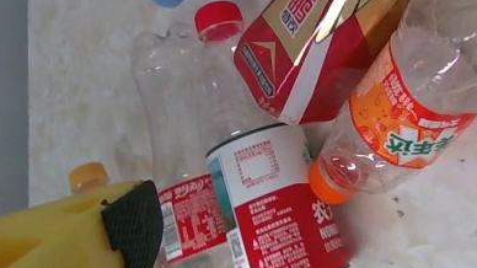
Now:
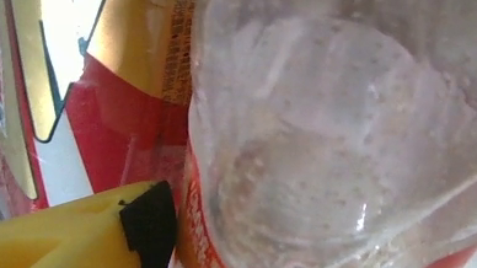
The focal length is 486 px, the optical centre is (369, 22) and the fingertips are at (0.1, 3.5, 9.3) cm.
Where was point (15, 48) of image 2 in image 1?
[328, 5]
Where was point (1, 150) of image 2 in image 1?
[281, 43]
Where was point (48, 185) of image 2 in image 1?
[306, 60]
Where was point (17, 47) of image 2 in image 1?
[329, 5]
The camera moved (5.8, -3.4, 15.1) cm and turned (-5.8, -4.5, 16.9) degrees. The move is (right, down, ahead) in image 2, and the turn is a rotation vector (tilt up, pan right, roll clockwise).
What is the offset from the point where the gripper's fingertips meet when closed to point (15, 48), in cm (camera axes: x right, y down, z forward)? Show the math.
Same point in image 1: (328, 5)
Lens distortion: small
Without the rotation = (328, 5) rotated by (5.8, 4.5, -16.9) degrees = (355, -37)
Disparity in x = 355 - 15 = 340 px
Pixels from centre = 355 - 369 = -14 px
Depth = (focal length × move right - pixels from centre × move ahead) / disparity = (486 × 5.8 - (-14) × 15.1) / 340 = (2818.8 - (-211.4)) / 340 = 3030.2 / 340 = 8.9 cm
Right of the camera = (x - centre x) × depth / focal length = (15 - 369) × 8.9 / 486 = -6.5 cm
Down from the camera = (y - centre y) × depth / focal length = (48 - 22) × 8.9 / 486 = 0.5 cm
From the fingertips = (right, down, depth) - fingertips = (-6.5, 0.5, 8.9) - (0.1, 3.5, 9.3) = (-6.6, -3.0, -0.4) cm
Is that point where the fingertips would close? no
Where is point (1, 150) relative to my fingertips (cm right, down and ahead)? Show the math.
Same point in image 1: (281, 43)
Lens distortion: small
Without the rotation = (281, 43) rotated by (5.8, 4.5, -16.9) degrees = (322, 13)
Disparity in x = 322 - 1 = 321 px
Pixels from centre = 322 - 369 = -47 px
Depth = (focal length × move right - pixels from centre × move ahead) / disparity = (486 × 5.8 - (-47) × 15.1) / 321 = (2818.8 - (-709.7)) / 321 = 3528.5 / 321 = 11.0 cm
Right of the camera = (x - centre x) × depth / focal length = (1 - 369) × 11.0 / 486 = -8.3 cm
Down from the camera = (y - centre y) × depth / focal length = (150 - 22) × 11.0 / 486 = 2.9 cm
From the fingertips = (right, down, depth) - fingertips = (-8.3, 2.9, 11.0) - (0.1, 3.5, 9.3) = (-8.4, -0.6, 1.7) cm
Is that point where the fingertips would close? no
